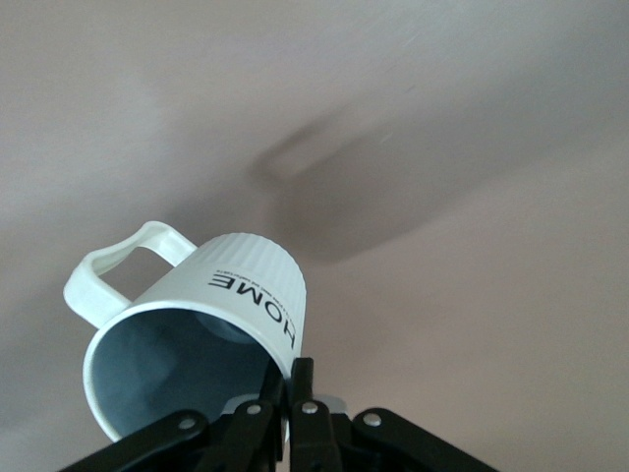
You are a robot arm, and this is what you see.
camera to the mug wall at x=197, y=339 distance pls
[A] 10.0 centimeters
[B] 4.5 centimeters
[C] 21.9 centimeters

[C]

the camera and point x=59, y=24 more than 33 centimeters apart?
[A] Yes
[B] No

[B]

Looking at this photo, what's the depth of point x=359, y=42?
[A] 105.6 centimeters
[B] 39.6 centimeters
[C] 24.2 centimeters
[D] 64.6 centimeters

[C]

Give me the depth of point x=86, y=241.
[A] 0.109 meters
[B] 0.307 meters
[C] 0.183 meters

[B]

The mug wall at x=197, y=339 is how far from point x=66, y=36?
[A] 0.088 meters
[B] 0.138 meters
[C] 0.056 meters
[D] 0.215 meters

[D]

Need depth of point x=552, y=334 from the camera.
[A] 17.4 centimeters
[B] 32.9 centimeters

[B]

